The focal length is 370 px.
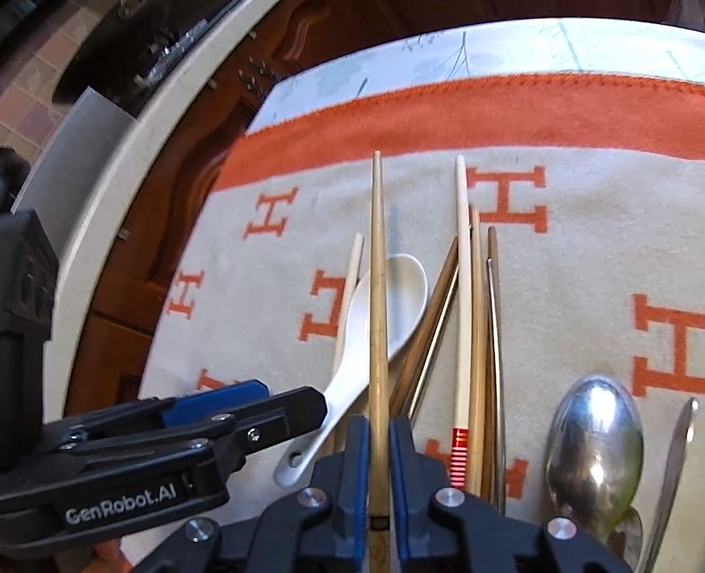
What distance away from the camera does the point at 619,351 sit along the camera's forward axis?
0.117 meters

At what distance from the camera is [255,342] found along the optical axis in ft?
0.746

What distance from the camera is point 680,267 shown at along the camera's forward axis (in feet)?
0.370

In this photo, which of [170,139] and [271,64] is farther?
[271,64]

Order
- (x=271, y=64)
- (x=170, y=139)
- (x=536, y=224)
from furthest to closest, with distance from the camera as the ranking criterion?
(x=271, y=64), (x=170, y=139), (x=536, y=224)

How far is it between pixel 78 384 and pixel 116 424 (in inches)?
10.47

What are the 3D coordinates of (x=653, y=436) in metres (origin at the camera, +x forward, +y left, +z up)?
(0.096, -0.116, -0.054)

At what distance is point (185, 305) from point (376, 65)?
284mm

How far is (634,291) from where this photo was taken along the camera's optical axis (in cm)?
12.2

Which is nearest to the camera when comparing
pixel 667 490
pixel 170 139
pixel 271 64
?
pixel 667 490

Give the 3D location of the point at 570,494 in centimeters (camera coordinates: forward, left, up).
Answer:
(9.8, -7.8, -7.3)

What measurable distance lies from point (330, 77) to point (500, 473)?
38.2 cm

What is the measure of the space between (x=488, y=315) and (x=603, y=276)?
5.7 centimetres

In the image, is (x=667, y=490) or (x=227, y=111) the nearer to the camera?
(x=667, y=490)

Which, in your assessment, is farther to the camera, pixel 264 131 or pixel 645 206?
pixel 264 131

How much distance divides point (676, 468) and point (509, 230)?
0.134 meters

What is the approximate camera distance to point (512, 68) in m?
0.219

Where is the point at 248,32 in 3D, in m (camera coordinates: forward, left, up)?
(0.471, 0.174, 0.418)

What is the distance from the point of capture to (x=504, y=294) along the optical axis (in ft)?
0.509

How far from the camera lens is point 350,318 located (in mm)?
192

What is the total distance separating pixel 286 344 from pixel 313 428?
79mm

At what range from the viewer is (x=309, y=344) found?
7.99 inches

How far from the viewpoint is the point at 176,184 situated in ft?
1.387
